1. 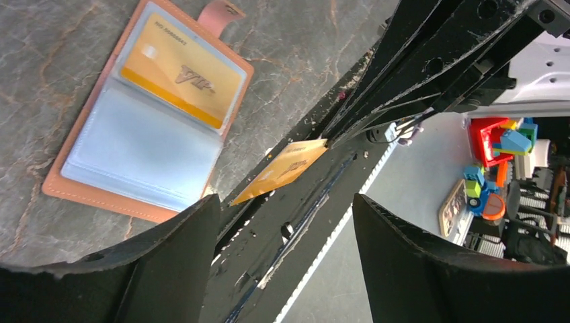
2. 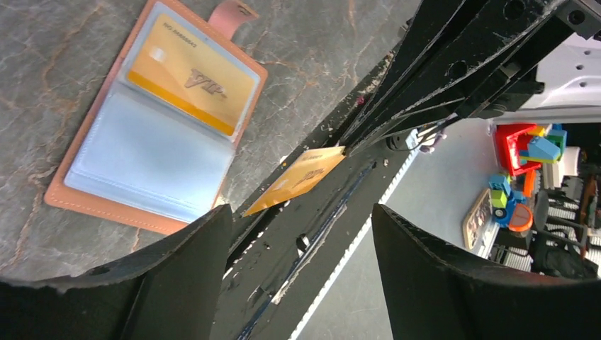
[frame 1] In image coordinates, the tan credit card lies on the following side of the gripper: left.
